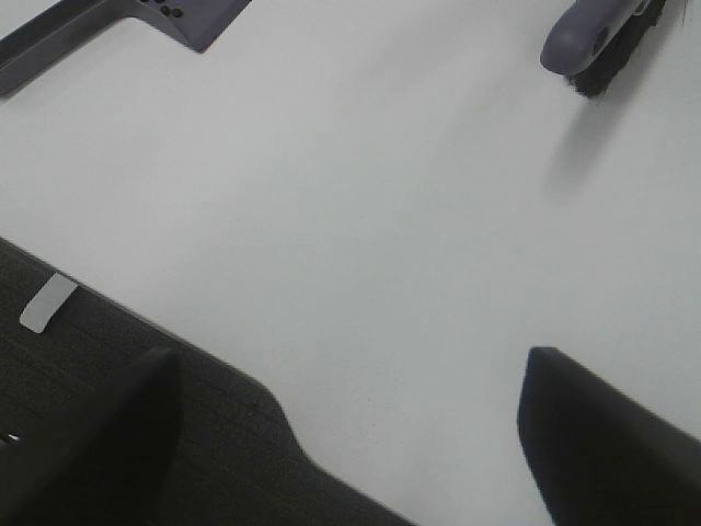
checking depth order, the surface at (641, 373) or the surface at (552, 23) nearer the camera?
the surface at (641, 373)
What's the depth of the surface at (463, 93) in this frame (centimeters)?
44.9 cm
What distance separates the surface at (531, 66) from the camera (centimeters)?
46.8 cm
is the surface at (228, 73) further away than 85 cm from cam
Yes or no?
no
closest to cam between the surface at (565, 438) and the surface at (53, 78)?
the surface at (565, 438)
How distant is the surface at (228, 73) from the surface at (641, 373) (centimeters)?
36.8 cm
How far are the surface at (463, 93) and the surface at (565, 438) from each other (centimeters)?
38.7 cm
